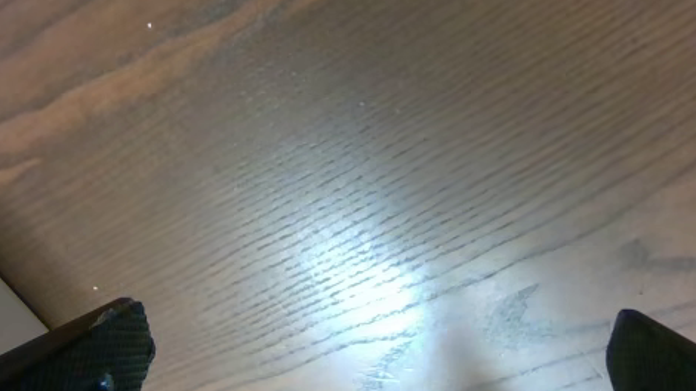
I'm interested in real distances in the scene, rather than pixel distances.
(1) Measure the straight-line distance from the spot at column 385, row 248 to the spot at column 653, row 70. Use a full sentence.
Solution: The spot at column 385, row 248 and the spot at column 653, row 70 are 15.3 cm apart.
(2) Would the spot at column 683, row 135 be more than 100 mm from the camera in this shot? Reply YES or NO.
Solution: YES
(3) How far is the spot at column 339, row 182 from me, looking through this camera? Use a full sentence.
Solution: From the viewpoint of this photo, the spot at column 339, row 182 is 23.8 cm away.
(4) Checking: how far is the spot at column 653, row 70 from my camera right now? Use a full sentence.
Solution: The range from the camera to the spot at column 653, row 70 is 21.0 cm.
